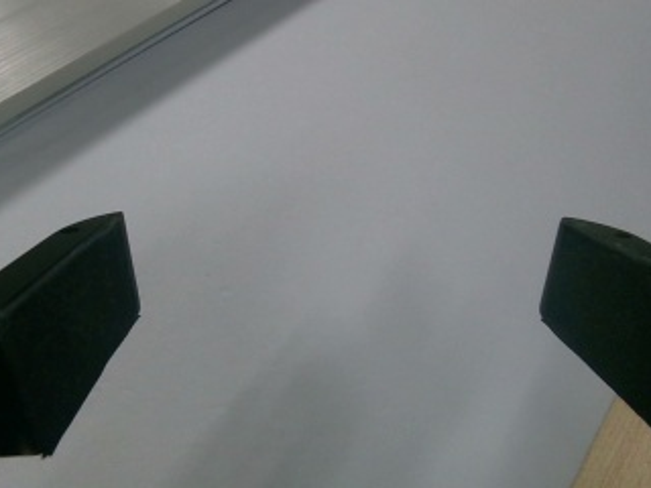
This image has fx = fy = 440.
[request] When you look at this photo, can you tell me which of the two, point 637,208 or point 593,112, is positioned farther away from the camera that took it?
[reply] Point 593,112 is farther.
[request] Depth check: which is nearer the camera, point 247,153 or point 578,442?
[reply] Should be point 578,442.
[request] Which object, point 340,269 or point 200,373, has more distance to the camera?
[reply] I'd go with point 340,269.
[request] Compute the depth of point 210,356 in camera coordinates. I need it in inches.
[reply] About 5.8in.
